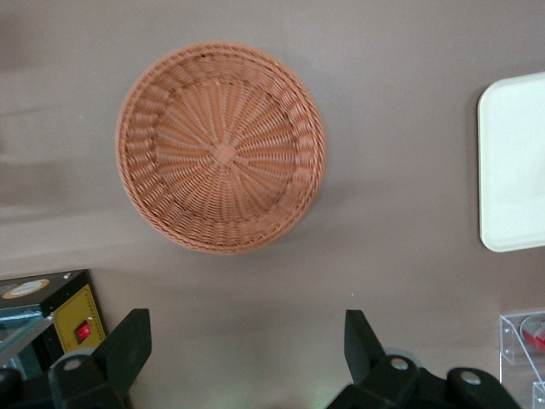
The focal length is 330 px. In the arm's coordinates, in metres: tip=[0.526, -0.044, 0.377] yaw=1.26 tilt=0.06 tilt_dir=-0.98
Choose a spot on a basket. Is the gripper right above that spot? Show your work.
Basket: pixel (220, 150)
Where the gripper would land: (274, 193)
Gap right in the picture: about -0.080 m
Gap up in the picture: about 0.068 m
Picture right, in the arm's axes = (cos(yaw), sin(yaw)) = (cos(1.26), sin(1.26)) = (0.306, 0.952)
Picture up, in the arm's axes = (-sin(yaw), cos(yaw)) = (-0.952, 0.306)
Move = gap right * picture right + gap up * picture up = -0.080 * (0.306, 0.952) + 0.068 * (-0.952, 0.306) = (-0.089, -0.055) m
Target = tip + move = (0.526, -0.044) + (-0.089, -0.055) = (0.437, -0.099) m
Distance to move = sqrt((-0.089)^2 + (-0.055)^2) = 0.105 m
Lined up (within 0.02 m)? 0.105 >= 0.02, so no
